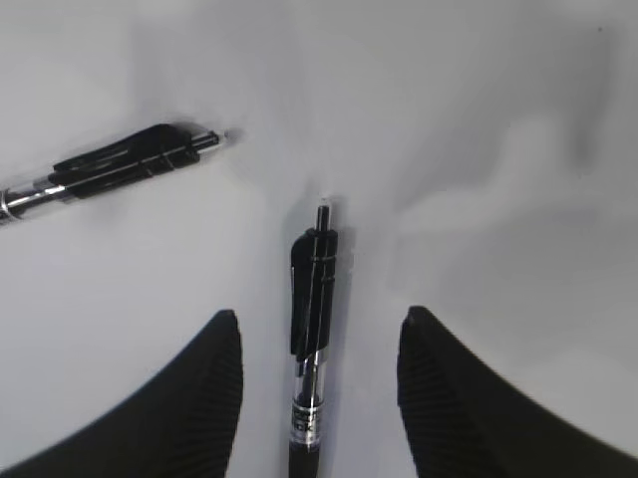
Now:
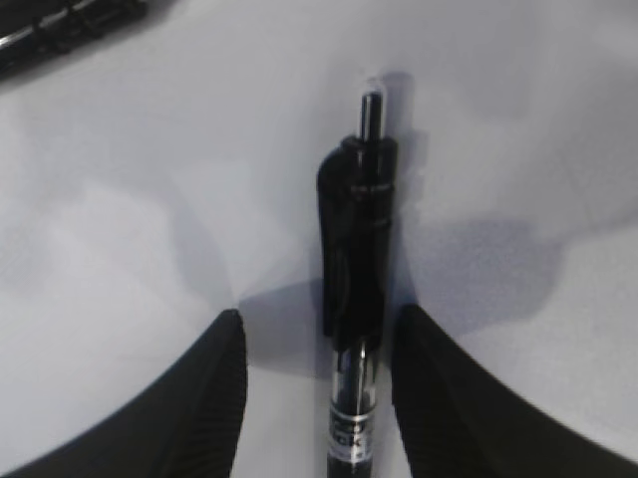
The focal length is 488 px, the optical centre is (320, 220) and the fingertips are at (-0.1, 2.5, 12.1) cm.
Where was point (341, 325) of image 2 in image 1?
[301, 346]
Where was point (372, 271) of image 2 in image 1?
[321, 307]
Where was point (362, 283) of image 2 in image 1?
[315, 314]
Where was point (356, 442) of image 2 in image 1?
[309, 428]
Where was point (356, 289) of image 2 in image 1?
[312, 318]
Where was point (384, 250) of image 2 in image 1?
[329, 295]
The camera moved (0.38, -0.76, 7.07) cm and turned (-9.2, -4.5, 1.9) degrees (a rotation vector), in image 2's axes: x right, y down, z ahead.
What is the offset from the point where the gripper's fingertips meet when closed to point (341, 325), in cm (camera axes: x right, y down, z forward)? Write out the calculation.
Match in image 1: (301, 346)
Lens distortion: small
Corrected for the turn = (301, 346) rotated by (9.2, 4.5, -1.9) degrees = (342, 265)
Parallax in y = 265 - 325 = -60 px
Pixels from centre = 265 - 220 = 45 px
Depth = (focal length · move down - pixels from centre · move ahead) / parallax = (488 · (-0.76) - 45 · 7.07) / (-60) = (-370.88 - 318.15) / (-60) = -689.03 / (-60) = 11.5 cm
Right of the camera = (x - centre x) · depth / focal length = (341 - 320) · 11.5 / 488 = 0.5 cm
Down from the camera = (y - centre y) · depth / focal length = (325 - 220) · 11.5 / 488 = 2.5 cm
From the fingertips = (right, down, depth) - fingertips = (0.5, 2.5, 11.5) - (-0.1, 2.5, 12.1) = (0.6, 0.0, -0.6) cm
If I closed now, would that point be between the fingertips? yes
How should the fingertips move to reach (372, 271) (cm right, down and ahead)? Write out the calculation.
Match in image 1: (321, 307)
Lens distortion: small
Corrected for the turn = (321, 307) rotated by (9.2, 4.5, -1.9) degrees = (361, 227)
Parallax in y = 227 - 271 = -44 px
Pixels from centre = 227 - 220 = 7 px
Depth = (focal length · move down - pixels from centre · move ahead) / parallax = (488 · (-0.76) - 7 · 7.07) / (-44) = (-370.88 - 49.49) / (-44) = -420.37 / (-44) = 9.6 cm
Right of the camera = (x - centre x) · depth / focal length = (372 - 320) · 9.6 / 488 = 1.0 cm
Down from the camera = (y - centre y) · depth / focal length = (271 - 220) · 9.6 / 488 = 1.0 cm
From the fingertips = (right, down, depth) - fingertips = (1.0, 1.0, 9.6) - (-0.1, 2.5, 12.1) = (1.1, -1.5, -2.5) cm
If I closed now, would that point be between the fingertips? no
